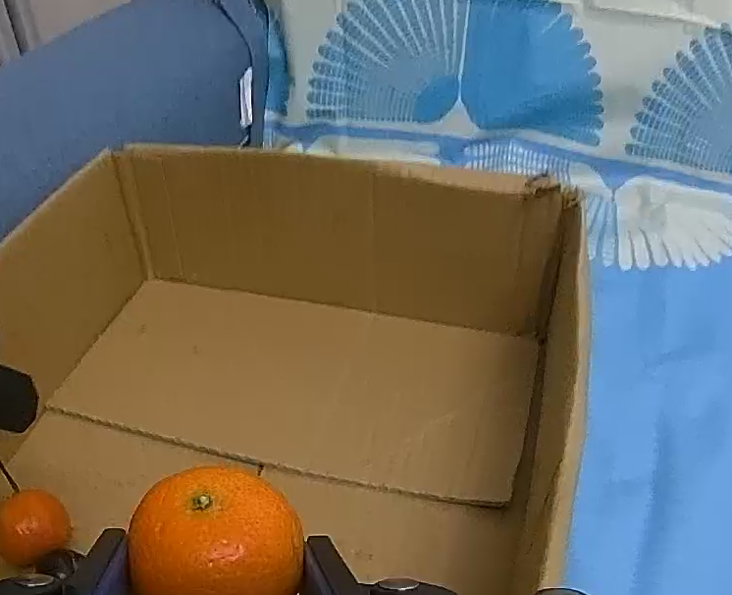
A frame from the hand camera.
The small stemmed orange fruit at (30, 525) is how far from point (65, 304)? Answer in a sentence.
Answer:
It's about 6.0 inches.
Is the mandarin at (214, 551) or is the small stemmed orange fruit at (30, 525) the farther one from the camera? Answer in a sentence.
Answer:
It's the small stemmed orange fruit.
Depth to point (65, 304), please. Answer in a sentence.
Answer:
It's roughly 15.6 inches from the lens.
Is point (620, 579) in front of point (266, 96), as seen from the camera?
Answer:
Yes.
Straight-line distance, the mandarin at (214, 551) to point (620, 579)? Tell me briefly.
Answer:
Estimated: 10.9 inches.
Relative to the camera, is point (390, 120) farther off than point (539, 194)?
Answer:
Yes.
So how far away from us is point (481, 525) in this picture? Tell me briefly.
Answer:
Estimated at 12.8 inches.
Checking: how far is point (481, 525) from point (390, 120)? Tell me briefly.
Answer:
17.2 inches
